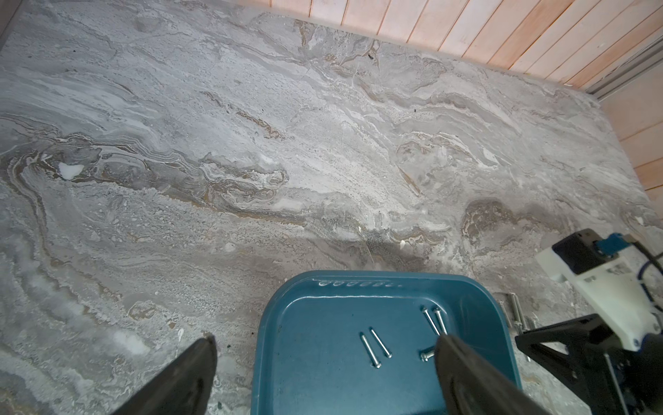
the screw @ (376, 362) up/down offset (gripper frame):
down by 15.6cm
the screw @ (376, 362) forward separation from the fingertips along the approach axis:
9.0cm
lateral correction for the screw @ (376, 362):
right
